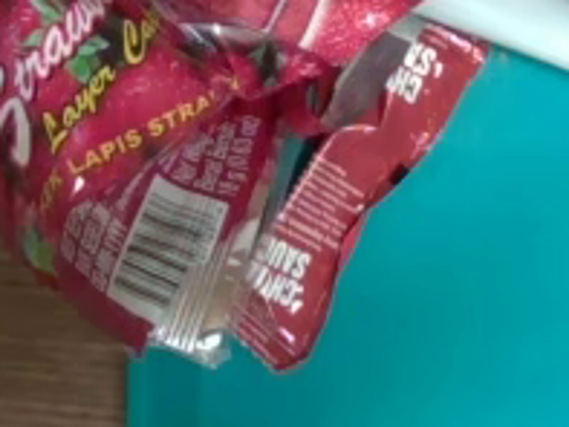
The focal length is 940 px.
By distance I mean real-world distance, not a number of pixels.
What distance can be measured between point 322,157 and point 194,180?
2.9cm

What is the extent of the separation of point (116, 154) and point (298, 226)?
0.049 meters

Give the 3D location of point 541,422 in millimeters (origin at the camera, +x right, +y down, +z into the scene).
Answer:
(68, 55, 239)

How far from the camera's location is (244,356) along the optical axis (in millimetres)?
237

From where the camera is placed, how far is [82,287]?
0.585ft

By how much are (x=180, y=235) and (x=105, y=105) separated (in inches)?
1.31

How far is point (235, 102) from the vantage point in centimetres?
21.6

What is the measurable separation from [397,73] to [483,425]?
0.309ft

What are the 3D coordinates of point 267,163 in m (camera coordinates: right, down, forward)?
(-0.003, -0.011, 0.211)

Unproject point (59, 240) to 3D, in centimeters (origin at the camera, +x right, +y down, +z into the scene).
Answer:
(-4.1, 0.5, 17.6)

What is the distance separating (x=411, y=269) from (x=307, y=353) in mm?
34

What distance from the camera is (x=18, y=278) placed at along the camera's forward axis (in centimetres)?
23.7

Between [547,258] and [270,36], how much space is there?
0.091 m

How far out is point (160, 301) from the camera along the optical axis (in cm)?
19.1

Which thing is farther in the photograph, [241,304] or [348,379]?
[348,379]

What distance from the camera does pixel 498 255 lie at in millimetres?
231

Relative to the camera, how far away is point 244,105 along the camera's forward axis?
216 mm

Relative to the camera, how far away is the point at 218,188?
209 mm

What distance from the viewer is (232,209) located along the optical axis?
206 millimetres
